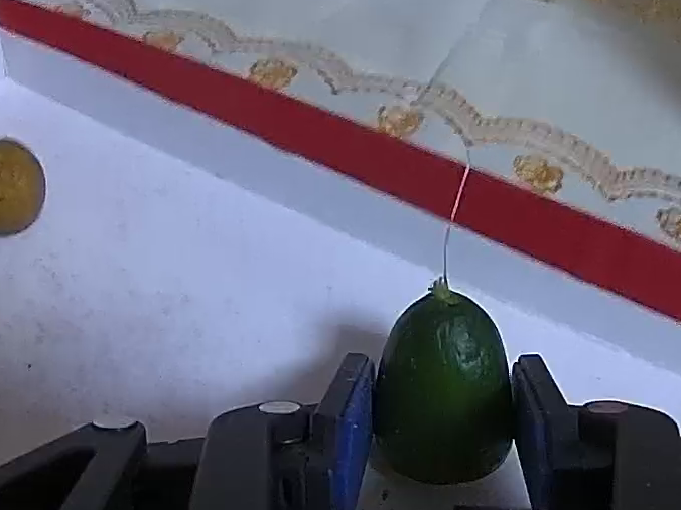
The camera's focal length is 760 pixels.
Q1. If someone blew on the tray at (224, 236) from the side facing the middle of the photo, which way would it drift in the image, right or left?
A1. left

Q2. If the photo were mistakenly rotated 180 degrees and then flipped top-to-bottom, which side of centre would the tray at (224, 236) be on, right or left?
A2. right

